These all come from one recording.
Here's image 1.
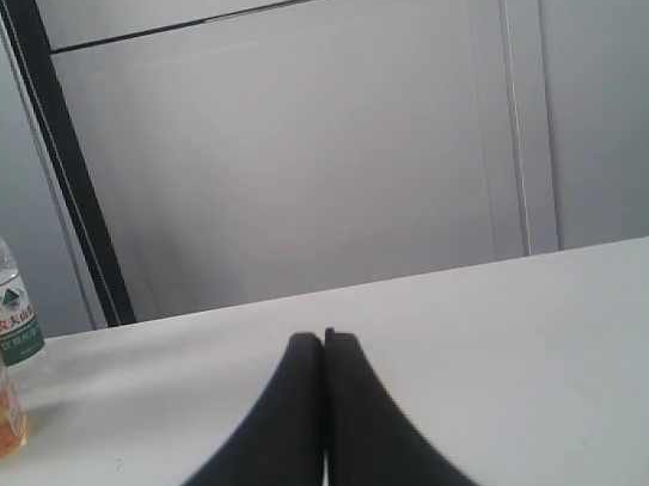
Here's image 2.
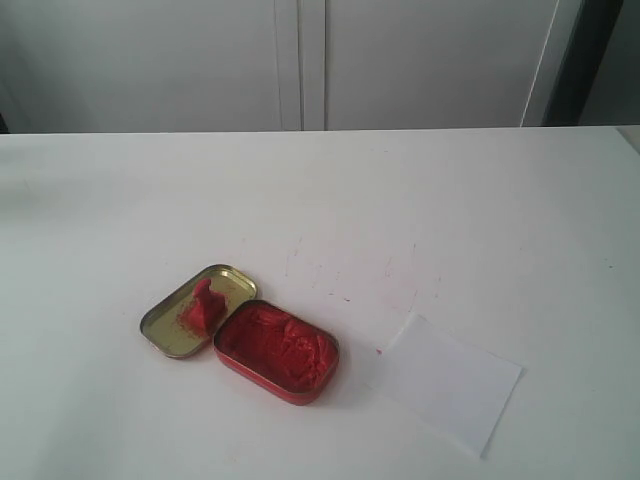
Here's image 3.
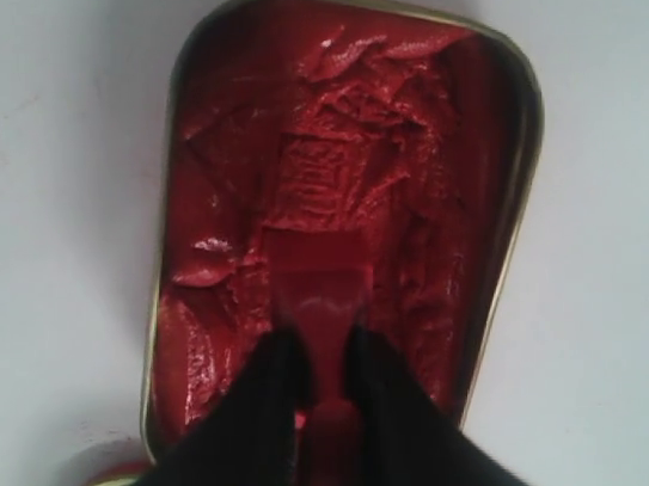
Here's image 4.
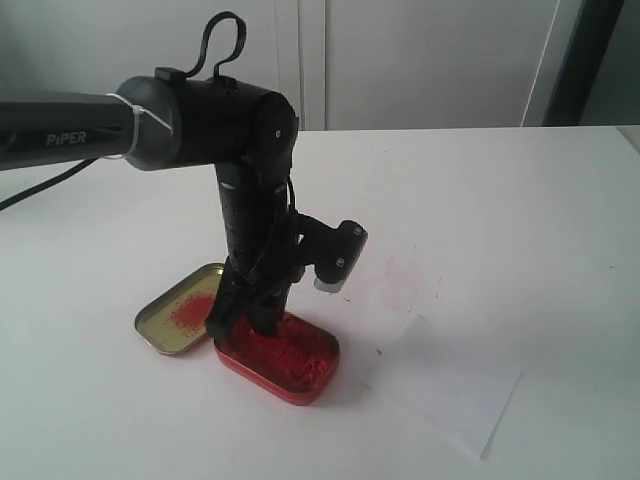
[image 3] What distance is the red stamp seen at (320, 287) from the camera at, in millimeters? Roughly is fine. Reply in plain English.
Its depth is about 112 mm.
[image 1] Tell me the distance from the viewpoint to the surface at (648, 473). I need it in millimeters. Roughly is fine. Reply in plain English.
The surface at (648, 473) sits about 372 mm away.
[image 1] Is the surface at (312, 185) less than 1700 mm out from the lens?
yes
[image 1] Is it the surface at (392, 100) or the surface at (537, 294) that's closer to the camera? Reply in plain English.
Closer: the surface at (537, 294)
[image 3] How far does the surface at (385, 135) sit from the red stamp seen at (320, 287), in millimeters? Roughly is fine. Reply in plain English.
They're about 46 mm apart.
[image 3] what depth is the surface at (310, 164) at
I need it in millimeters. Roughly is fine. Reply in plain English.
That's 139 mm.
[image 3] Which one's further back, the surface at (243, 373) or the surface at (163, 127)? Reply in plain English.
It would be the surface at (163, 127).
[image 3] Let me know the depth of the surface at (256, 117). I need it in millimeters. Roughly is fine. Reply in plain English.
Somewhere near 128 mm.
